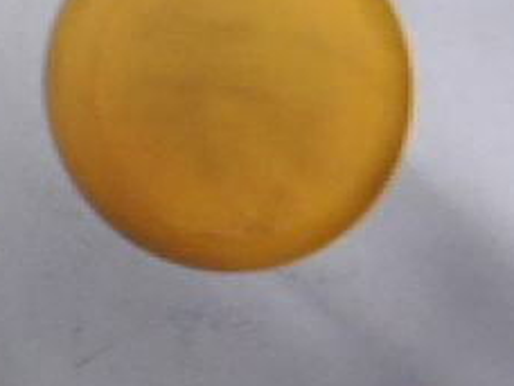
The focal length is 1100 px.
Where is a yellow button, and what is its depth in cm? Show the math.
Location: (226, 82)
Edges: (46, 85), (411, 85)
Size in pixels = 411 − 46 = 365 px
Actual size ≈ 3.7 cm
Distance from the camera = focal length × actual size ÷ size in pixels = 1100 × 3.7 ÷ 365 = 11.2 cm
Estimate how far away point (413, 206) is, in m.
0.191
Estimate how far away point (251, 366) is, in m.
0.187
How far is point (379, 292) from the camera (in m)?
0.190
